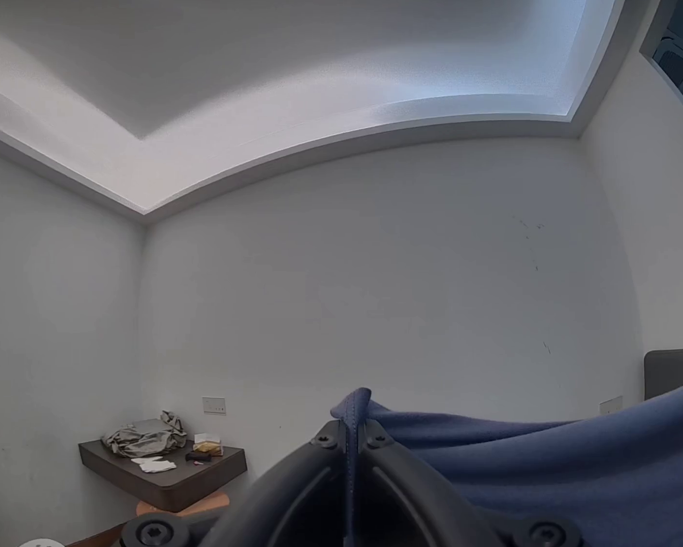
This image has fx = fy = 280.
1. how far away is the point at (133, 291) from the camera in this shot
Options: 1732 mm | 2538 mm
1732 mm
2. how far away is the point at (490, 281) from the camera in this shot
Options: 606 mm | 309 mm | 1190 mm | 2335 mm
1190 mm
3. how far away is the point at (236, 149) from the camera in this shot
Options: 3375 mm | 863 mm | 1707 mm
1707 mm
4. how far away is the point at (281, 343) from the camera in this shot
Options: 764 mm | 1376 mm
1376 mm
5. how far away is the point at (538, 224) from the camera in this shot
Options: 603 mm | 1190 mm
1190 mm
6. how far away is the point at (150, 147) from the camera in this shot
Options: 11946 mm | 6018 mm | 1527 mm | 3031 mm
1527 mm
